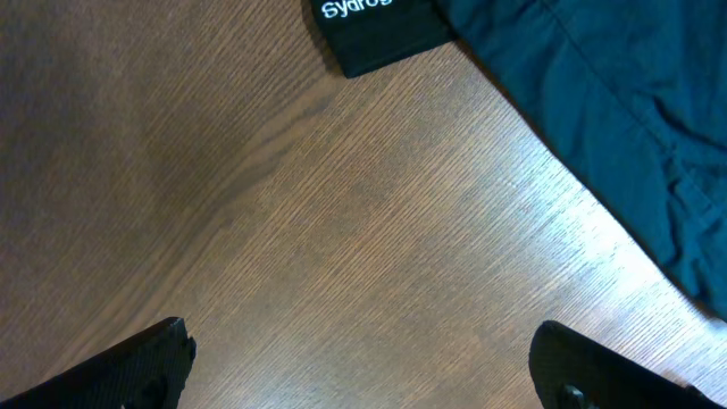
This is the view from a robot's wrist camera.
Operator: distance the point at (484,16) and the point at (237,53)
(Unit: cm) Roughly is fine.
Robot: 14 cm
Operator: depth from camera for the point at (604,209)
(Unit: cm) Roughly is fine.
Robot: Maybe 23 cm.
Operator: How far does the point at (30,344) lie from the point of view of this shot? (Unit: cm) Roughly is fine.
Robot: Its depth is about 26 cm.
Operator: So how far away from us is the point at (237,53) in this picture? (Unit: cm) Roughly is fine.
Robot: That's 21 cm.
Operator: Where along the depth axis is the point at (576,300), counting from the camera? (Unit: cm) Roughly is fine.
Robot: Roughly 25 cm.
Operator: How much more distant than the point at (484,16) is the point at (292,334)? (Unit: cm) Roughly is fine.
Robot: Something like 5 cm.
